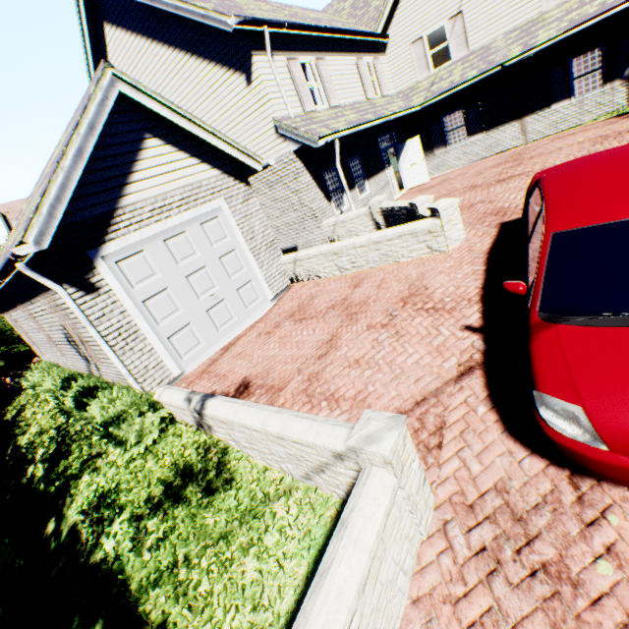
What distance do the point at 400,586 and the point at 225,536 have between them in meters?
2.35

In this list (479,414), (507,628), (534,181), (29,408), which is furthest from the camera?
(29,408)

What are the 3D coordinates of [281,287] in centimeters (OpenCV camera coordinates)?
(-99, -82, 950)

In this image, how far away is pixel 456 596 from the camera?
9.14 feet

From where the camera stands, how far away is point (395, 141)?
1648 cm

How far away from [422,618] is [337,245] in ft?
22.9

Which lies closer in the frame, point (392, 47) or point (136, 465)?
point (136, 465)

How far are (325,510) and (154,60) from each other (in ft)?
48.1

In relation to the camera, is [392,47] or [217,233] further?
[392,47]

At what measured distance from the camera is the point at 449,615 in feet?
8.90

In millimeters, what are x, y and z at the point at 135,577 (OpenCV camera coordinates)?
(-2448, 3589, 4293)

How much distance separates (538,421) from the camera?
2969 mm

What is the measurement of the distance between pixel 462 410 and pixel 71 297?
21.9ft

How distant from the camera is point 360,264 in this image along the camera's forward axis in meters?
8.03

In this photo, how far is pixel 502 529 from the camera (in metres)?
2.99

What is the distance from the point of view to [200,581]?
3.81 m

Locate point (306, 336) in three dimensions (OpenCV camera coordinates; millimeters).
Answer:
(-182, 482, 6855)

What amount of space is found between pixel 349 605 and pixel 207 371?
18.4ft

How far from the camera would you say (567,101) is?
1320 cm

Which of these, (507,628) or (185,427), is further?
(185,427)

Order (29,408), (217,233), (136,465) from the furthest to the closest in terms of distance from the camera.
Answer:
1. (29,408)
2. (217,233)
3. (136,465)

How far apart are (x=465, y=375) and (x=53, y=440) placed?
990 cm

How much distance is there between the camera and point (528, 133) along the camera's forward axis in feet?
47.3
